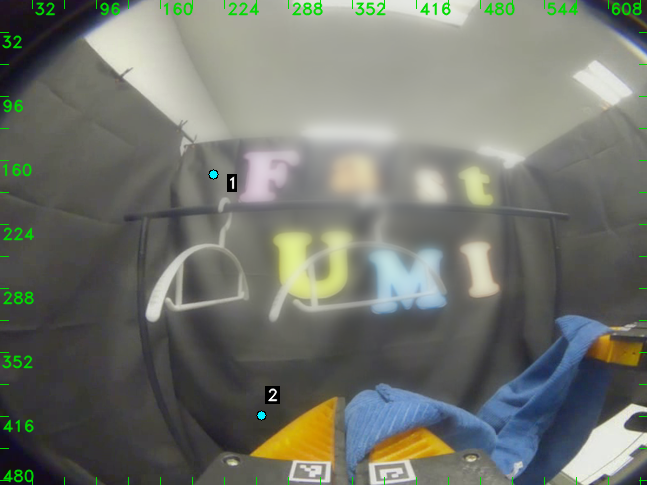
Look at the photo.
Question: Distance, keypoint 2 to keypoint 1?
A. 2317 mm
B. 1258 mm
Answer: B. 1258 mm

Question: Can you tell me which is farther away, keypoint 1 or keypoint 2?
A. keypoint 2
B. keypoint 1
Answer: B. keypoint 1

